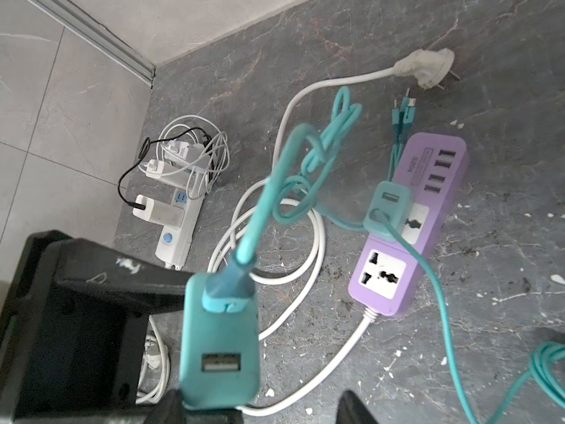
Prompt: If I pad the canvas so the purple power strip ends up centred, which side needs no padding, right or left?
Response: Left.

Prompt: If a portrait-mode effect kept the foreground crisp and blurred the background, which of the teal charger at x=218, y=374 or the teal plug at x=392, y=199 would end up sharper?
Response: The teal charger.

Prompt: If a printed copy of the photo were rotated by 180 degrees twice, where would the teal plug be, right or left?
Response: Right.

Prompt: When painting this scene from back to front, would the teal plug be painted after the teal charger?
Response: No.

Prompt: Moving the center of a region of interest from the teal charger over to the purple power strip, is the horizontal move to the right or left?
Response: Right.

Prompt: Suppose the arm on whichever side of the frame is closer handles the teal plug. Is that the right-side arm?
Response: Yes.

